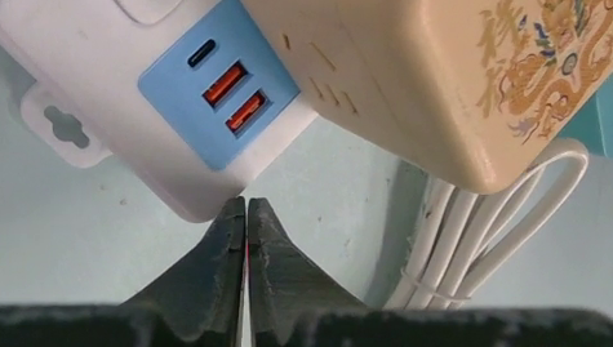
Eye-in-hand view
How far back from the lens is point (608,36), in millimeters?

approximately 110 mm

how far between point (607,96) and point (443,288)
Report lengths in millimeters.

approximately 101 mm

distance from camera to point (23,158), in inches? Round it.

approximately 6 in

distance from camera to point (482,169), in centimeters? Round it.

approximately 10 cm

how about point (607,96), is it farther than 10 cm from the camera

yes

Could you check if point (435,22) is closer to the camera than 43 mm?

no

